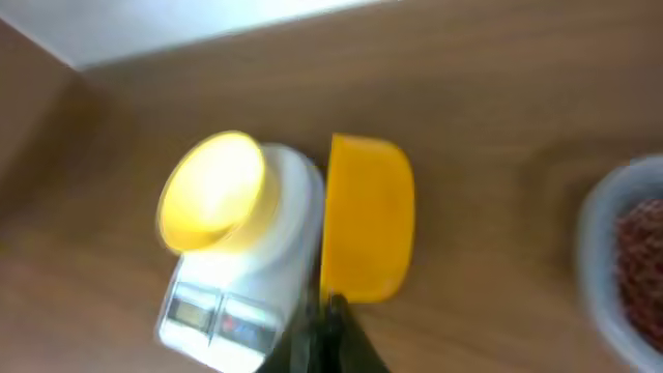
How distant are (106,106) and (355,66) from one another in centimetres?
58.9

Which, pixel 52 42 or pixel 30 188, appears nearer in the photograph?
pixel 30 188

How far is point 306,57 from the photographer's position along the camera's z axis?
1.619ft

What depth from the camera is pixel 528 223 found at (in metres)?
0.261

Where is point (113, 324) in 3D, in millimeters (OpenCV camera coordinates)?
(-257, 166, 398)

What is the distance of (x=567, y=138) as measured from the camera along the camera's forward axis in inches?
11.02

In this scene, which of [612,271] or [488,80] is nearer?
[612,271]

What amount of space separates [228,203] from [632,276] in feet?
1.055

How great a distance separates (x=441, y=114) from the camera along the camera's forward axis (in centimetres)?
34.5

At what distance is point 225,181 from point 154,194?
201mm

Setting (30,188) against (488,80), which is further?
(30,188)

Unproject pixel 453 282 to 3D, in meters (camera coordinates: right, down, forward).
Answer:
(0.098, 0.076, 0.264)

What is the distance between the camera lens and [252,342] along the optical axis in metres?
0.290

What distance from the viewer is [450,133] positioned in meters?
0.330

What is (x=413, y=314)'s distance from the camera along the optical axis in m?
0.265

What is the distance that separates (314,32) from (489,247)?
407 millimetres

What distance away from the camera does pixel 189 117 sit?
552mm
